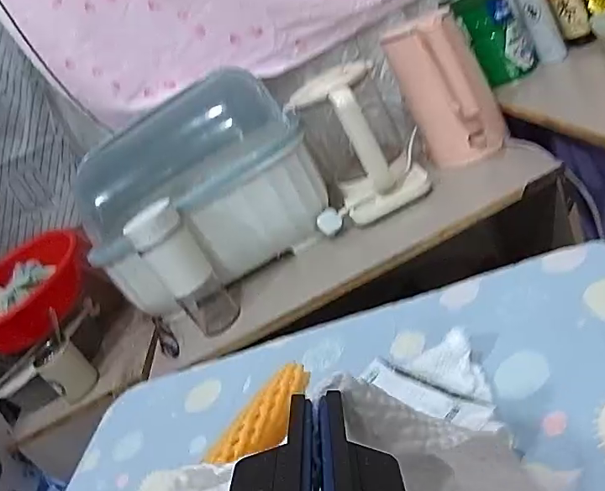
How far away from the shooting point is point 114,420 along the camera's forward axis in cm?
63.6

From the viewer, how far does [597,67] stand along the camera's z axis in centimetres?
73.5

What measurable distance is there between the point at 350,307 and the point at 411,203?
0.19 m

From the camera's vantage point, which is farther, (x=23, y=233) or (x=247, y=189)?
(x=23, y=233)

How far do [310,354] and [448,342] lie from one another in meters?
0.18

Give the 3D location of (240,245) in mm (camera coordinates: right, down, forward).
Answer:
(-97, 0, 817)

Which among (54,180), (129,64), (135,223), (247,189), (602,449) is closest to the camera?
(602,449)

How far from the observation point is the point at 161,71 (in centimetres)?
89.8

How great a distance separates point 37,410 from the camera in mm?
867

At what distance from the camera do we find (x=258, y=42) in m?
0.91

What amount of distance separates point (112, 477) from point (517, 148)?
74.7 centimetres

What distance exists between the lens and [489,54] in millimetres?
852

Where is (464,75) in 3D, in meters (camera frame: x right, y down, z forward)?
(0.244, -0.262, 0.742)

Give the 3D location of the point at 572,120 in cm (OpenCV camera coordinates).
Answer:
(36.7, -17.7, 63.3)

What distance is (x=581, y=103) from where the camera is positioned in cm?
66.0

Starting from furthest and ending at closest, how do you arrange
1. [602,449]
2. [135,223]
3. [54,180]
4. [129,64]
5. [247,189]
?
1. [54,180]
2. [129,64]
3. [247,189]
4. [135,223]
5. [602,449]

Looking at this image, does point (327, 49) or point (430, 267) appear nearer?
point (430, 267)

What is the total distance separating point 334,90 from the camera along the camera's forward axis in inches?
29.89

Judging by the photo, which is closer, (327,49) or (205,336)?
(205,336)

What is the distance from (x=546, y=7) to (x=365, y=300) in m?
0.64

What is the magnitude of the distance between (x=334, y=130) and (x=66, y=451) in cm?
73.3

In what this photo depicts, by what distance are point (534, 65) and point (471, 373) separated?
71.7 centimetres

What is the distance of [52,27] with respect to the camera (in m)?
0.82
